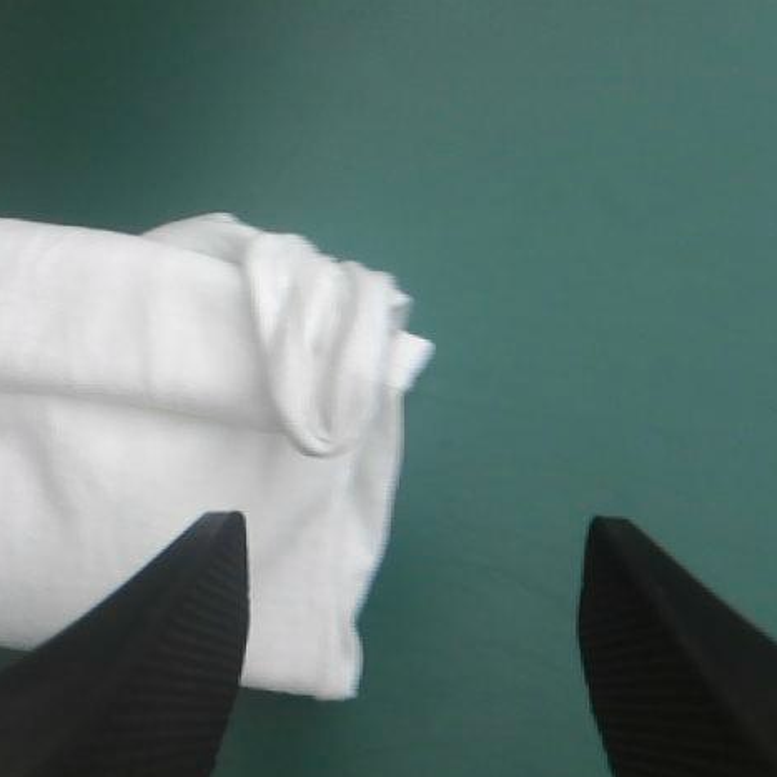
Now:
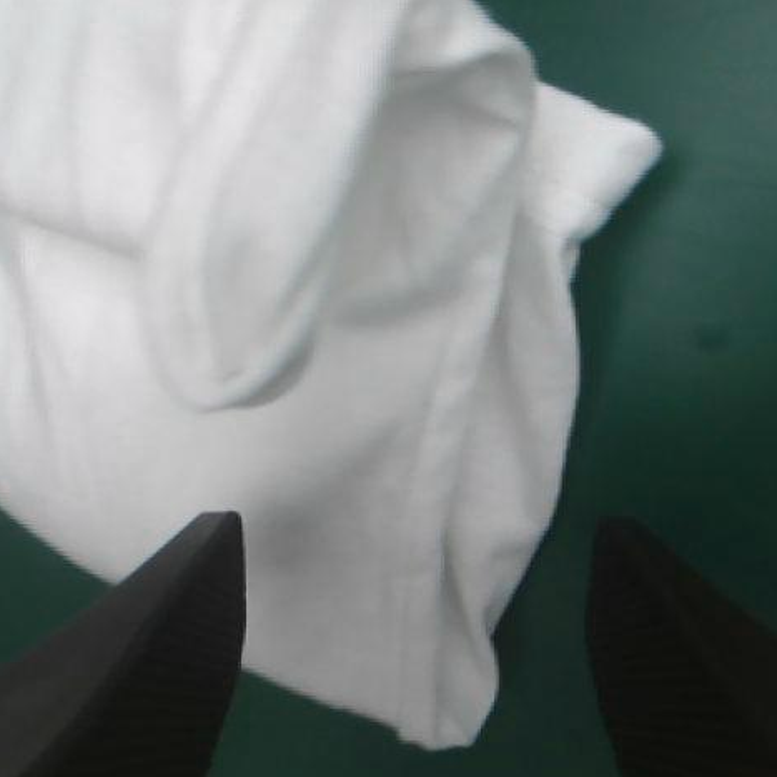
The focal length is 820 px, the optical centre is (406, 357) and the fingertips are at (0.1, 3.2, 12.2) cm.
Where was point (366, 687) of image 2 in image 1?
[299, 664]
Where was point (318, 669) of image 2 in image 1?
[271, 658]
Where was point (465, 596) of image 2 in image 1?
[343, 604]
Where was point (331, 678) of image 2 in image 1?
[279, 662]
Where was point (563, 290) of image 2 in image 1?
[397, 417]
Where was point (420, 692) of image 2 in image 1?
[332, 660]
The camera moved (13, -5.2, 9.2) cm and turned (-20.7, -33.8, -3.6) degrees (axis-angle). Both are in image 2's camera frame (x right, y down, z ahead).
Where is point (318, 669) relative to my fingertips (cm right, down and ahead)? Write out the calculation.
Same point in image 1: (271, 658)
Lens distortion: small
Without the rotation = (271, 658) rotated by (20.7, 33.8, 3.6) degrees = (767, 359)
Parallax in x = 767 - 318 = 449 px
Pixels from centre = 767 - 406 = 361 px
Depth = (focal length * move right - pixels from centre * move ahead) / parallax = (820 * 13 - 361 * 9.2) / 449 = (10660 - 3321.2) / 449 = 7338.8 / 449 = 16.3 cm
Right of the camera = (x - centre x) * depth / focal length = (318 - 406) * 16.3 / 820 = -1.7 cm
Down from the camera = (y - centre y) * depth / focal length = (669 - 357) * 16.3 / 820 = 6.2 cm
Offset = (right, down, depth) - fingertips = (-1.7, 6.2, 16.3) - (0.1, 3.2, 12.2) = (-1.8, 3.0, 4.1) cm
Between the fingers? no
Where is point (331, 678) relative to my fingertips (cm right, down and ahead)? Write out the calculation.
Same point in image 1: (279, 662)
Lens distortion: small
Without the rotation = (279, 662) rotated by (20.7, 33.8, 3.6) degrees = (775, 364)
Parallax in x = 775 - 331 = 444 px
Pixels from centre = 775 - 406 = 369 px
Depth = (focal length * move right - pixels from centre * move ahead) / parallax = (820 * 13 - 369 * 9.2) / 444 = (10660 - 3394.8) / 444 = 7265.2 / 444 = 16.4 cm
Right of the camera = (x - centre x) * depth / focal length = (331 - 406) * 16.4 / 820 = -1.5 cm
Down from the camera = (y - centre y) * depth / focal length = (678 - 357) * 16.4 / 820 = 6.4 cm
Offset = (right, down, depth) - fingertips = (-1.5, 6.4, 16.4) - (0.1, 3.2, 12.2) = (-1.6, 3.2, 4.2) cm
Between the fingers? no
